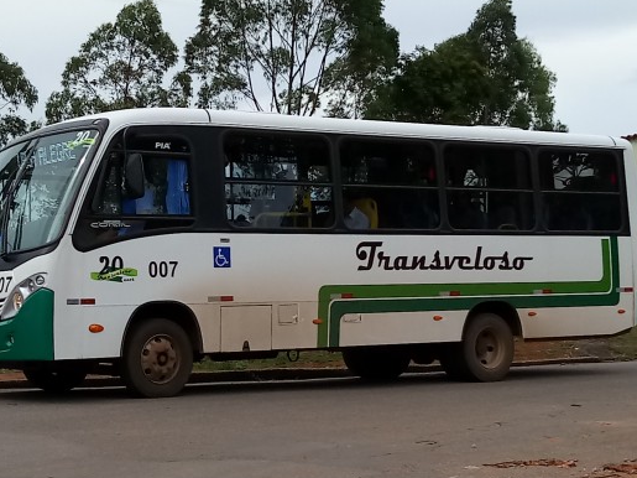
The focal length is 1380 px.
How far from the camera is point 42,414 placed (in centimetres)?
1296

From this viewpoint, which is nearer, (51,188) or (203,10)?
(51,188)

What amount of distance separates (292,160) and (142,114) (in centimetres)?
203

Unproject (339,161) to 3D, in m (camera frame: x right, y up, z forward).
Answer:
(0.25, 0.91, 16.19)

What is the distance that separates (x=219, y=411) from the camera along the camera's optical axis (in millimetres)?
13277

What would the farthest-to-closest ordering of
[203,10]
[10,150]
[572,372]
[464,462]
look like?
1. [203,10]
2. [572,372]
3. [10,150]
4. [464,462]

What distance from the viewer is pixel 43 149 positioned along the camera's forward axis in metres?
14.8

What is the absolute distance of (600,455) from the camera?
35.1ft

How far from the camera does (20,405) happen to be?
13.8m

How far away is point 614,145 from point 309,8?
20597 millimetres

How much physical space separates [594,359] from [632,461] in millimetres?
13559

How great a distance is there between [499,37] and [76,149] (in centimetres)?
4777

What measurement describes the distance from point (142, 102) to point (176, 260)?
80.9ft

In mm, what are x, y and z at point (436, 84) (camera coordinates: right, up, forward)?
(3577, 4689, 41933)

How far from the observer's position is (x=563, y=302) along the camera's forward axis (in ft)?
59.7

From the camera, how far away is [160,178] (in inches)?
576

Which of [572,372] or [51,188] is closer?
[51,188]

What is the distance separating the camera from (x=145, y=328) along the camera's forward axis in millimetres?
14432

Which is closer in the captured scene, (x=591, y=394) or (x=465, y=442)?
(x=465, y=442)

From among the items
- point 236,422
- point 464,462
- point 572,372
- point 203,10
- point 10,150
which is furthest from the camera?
point 203,10

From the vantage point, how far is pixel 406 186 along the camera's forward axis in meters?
16.8

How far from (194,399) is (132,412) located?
1649mm

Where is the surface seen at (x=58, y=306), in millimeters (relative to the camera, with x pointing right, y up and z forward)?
(-2604, -676, 13758)
